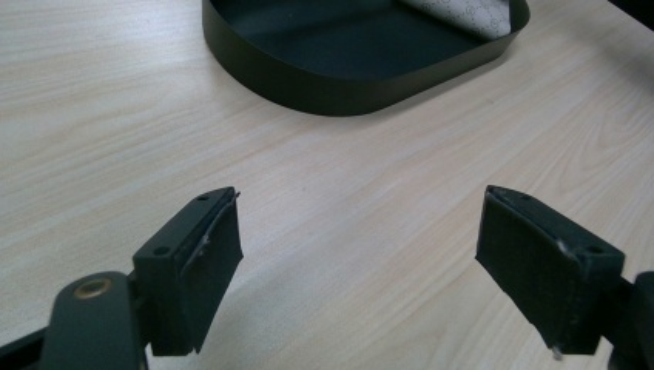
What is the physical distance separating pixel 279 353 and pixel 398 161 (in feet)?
0.40

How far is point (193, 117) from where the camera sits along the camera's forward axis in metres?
0.17

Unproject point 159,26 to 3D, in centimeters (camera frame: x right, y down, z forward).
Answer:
(-10.2, -9.6, 20.2)

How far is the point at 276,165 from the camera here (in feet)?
0.57

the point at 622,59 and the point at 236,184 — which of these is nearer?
the point at 236,184

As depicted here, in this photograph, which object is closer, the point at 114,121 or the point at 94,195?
the point at 94,195

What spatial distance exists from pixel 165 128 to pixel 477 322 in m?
0.18

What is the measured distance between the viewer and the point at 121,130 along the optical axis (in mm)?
159

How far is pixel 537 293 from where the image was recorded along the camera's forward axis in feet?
0.25

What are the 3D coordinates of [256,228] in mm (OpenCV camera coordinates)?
(-32, 20, 152)

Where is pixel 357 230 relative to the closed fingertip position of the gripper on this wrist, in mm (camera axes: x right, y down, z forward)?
(5, 15, 52)

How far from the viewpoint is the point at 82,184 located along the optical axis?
14.1cm

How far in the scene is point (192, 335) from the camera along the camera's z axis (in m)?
0.07

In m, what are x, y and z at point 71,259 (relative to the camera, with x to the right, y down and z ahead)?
(-0.097, 0.028, 0.126)

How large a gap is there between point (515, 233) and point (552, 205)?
164 millimetres

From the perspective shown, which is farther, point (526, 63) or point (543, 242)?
point (526, 63)

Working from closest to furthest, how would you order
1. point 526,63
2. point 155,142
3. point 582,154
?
point 155,142 < point 582,154 < point 526,63

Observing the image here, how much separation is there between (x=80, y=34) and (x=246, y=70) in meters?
0.09

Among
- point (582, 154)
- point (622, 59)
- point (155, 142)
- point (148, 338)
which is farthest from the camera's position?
point (622, 59)

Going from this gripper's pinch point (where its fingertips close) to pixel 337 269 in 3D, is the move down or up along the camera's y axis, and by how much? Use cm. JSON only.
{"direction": "down", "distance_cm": 3.1}

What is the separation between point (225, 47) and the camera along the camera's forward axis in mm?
185

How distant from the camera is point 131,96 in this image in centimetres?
17.1

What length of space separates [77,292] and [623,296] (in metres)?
0.10

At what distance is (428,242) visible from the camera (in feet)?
0.57

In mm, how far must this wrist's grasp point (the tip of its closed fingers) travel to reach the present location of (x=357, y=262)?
52

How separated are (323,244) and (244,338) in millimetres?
52

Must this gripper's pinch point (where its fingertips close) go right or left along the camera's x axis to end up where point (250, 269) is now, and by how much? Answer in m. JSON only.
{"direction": "left", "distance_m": 0.042}
